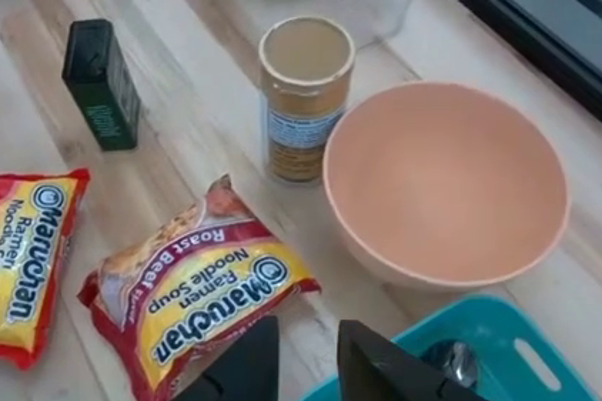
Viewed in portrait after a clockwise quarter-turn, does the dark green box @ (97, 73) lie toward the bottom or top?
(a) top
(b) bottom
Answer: a
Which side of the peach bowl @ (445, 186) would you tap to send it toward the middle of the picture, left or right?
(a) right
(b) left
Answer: a
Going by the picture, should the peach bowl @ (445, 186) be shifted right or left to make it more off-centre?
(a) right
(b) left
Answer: a
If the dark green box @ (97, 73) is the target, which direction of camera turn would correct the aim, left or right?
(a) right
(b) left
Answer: b
